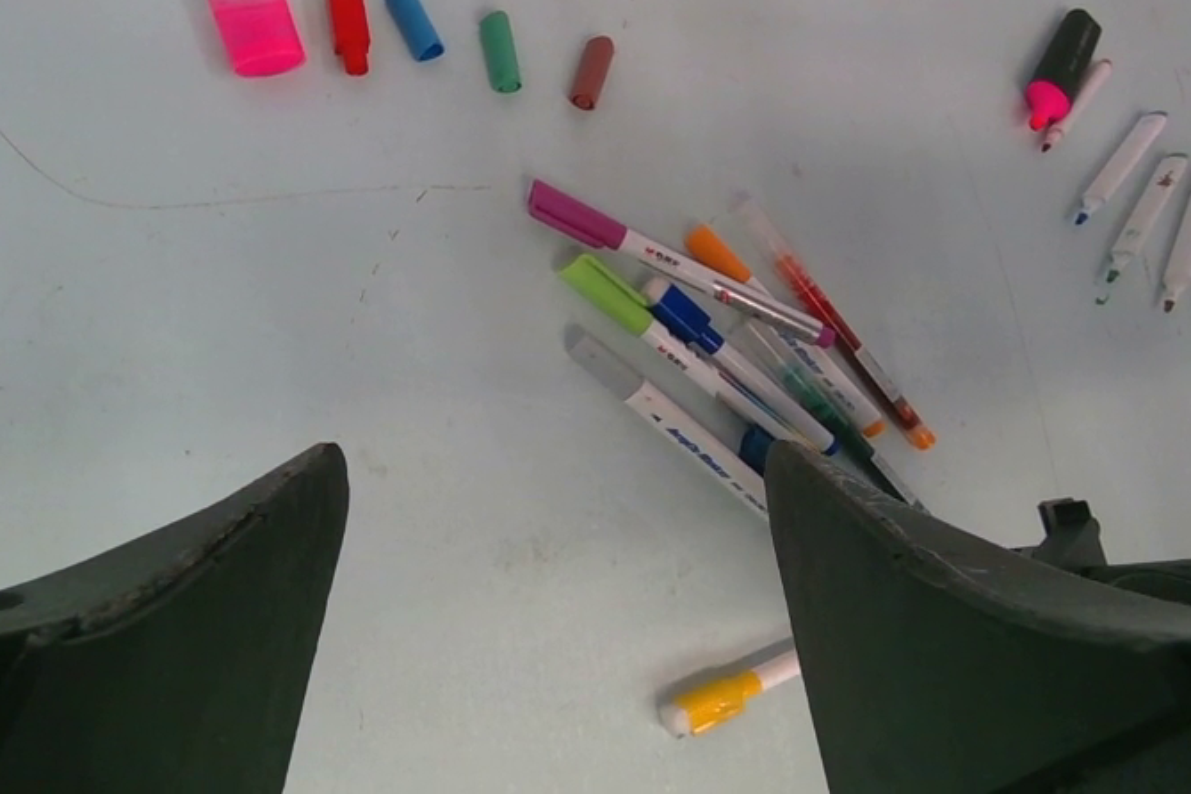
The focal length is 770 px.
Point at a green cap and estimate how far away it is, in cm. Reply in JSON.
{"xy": [588, 276], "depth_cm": 30.2}
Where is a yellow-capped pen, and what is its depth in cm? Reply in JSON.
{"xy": [707, 704], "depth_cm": 29.2}
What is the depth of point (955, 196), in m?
0.394
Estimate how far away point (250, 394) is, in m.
0.262
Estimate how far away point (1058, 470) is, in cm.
38.7
